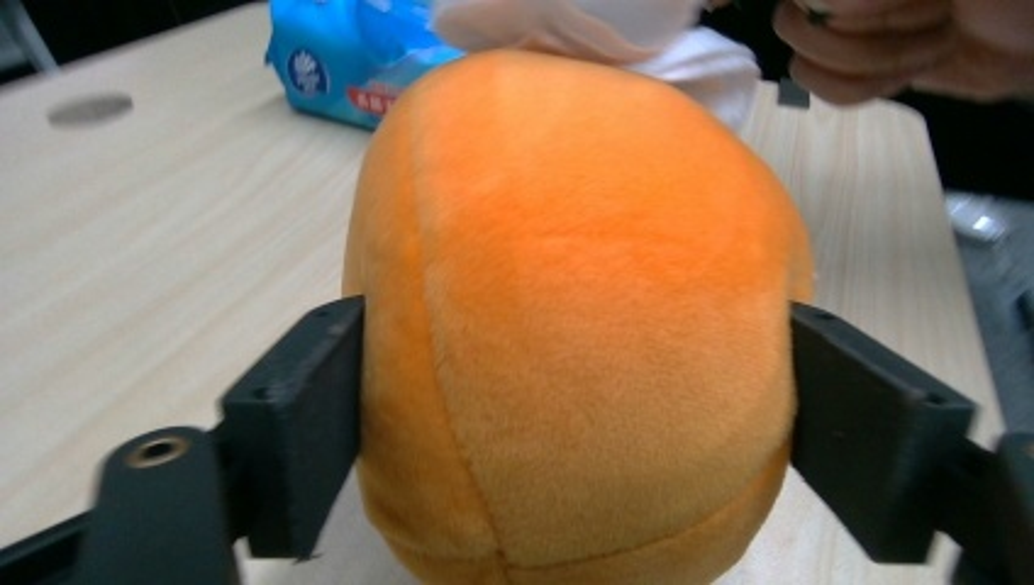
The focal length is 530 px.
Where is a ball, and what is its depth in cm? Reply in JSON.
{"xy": [574, 318], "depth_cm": 6.9}
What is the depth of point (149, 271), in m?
0.24
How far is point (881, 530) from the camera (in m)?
0.07
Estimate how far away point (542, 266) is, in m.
0.07
